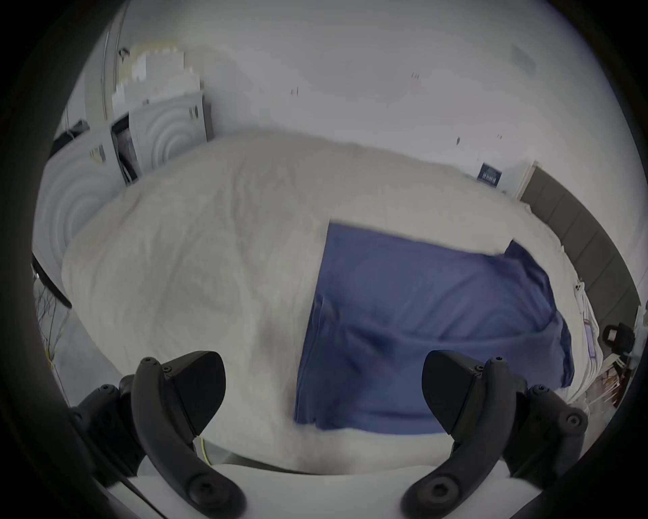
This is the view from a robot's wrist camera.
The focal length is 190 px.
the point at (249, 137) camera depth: 842 mm
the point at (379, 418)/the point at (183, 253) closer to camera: The point at (379, 418)
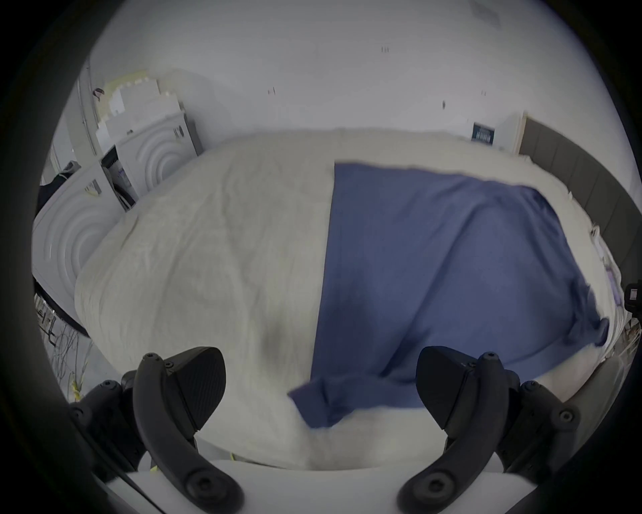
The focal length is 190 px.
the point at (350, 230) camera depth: 277 mm
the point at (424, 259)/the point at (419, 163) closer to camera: The point at (424, 259)
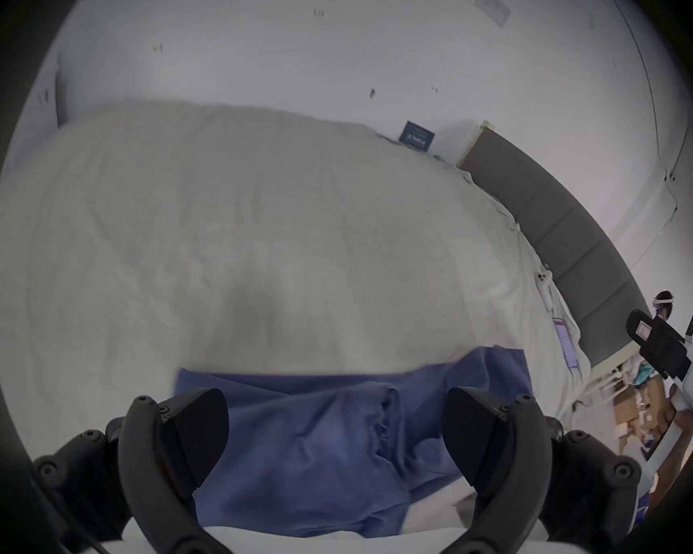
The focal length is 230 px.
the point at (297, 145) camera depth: 516 mm
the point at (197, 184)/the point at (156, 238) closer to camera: The point at (156, 238)
